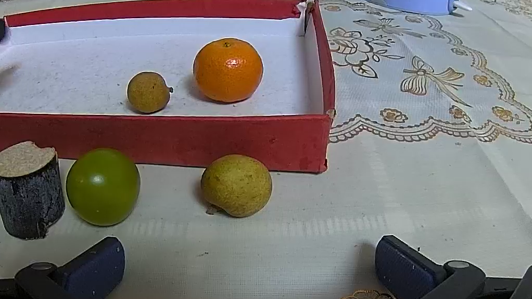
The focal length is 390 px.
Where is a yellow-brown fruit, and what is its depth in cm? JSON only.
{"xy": [236, 184], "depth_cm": 16.0}
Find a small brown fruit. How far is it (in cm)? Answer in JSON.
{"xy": [149, 93], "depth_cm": 22.9}
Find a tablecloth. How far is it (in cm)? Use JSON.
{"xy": [437, 166], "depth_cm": 20.2}
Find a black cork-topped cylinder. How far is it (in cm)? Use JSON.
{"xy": [26, 189], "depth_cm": 15.0}
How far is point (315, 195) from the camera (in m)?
0.18
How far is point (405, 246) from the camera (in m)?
0.12
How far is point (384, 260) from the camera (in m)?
0.13
